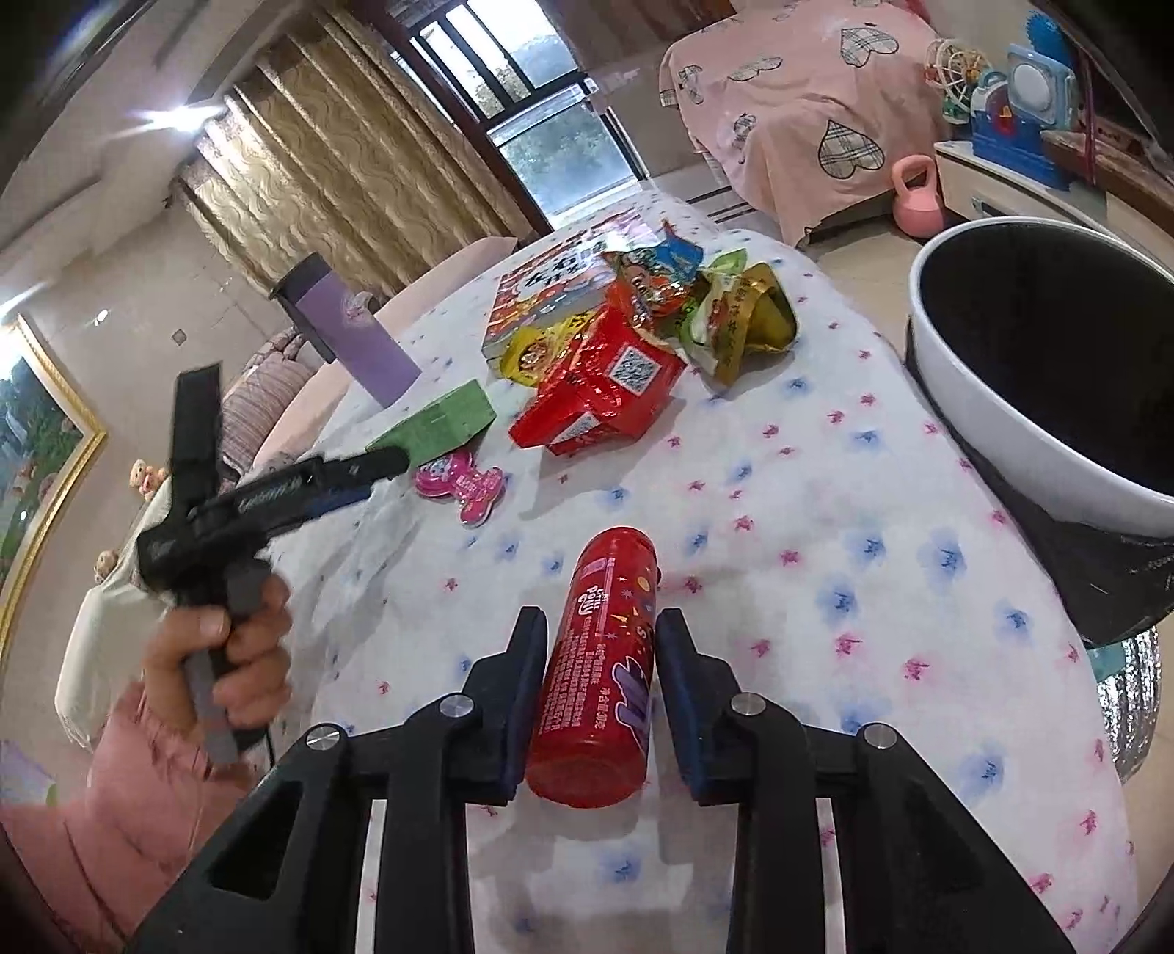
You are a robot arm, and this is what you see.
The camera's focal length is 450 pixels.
Q1. If the photo were a map with north at the top, would the book be south of the pink wrapper?
A1. no

Q2. In pixel coordinates with the origin at the top-left and y increasing downward, which has the smaller y value: the pink wrapper or the book?
A2. the book

